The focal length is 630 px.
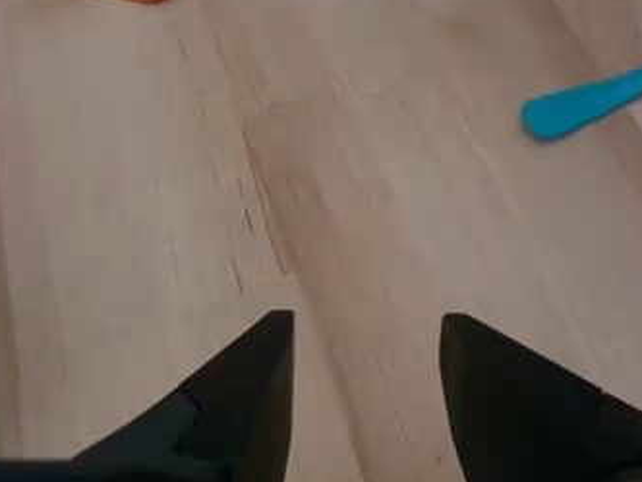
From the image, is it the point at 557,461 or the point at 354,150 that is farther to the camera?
the point at 354,150

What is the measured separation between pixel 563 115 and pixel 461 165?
0.043 meters

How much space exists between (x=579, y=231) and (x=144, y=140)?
0.177 m

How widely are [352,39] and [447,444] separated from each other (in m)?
0.168

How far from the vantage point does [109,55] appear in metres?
0.290

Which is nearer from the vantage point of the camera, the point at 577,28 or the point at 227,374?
the point at 227,374

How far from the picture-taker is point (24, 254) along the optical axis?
0.838 ft

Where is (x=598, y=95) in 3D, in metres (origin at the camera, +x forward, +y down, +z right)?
(0.236, -0.055, 0.105)

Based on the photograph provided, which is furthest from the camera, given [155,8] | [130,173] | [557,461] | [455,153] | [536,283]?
[155,8]

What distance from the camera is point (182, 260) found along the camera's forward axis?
242 millimetres

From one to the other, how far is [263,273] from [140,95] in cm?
10.6

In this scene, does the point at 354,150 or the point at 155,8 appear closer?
the point at 354,150

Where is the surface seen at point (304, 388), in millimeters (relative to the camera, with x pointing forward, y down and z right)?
(215, 50, -6)

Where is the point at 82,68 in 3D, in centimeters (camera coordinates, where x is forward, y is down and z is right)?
(29.0, -8.0, -11.1)

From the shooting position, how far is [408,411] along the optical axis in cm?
20.6

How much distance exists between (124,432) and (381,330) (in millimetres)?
159

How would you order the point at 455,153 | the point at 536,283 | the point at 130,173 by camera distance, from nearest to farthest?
1. the point at 536,283
2. the point at 455,153
3. the point at 130,173

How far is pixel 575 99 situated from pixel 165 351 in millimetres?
180

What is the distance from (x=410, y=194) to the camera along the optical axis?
236 mm

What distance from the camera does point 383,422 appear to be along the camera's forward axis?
0.675 ft

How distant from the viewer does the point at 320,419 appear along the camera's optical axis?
21.0cm

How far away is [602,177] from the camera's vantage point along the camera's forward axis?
0.226 meters

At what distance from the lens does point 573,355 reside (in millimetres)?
204
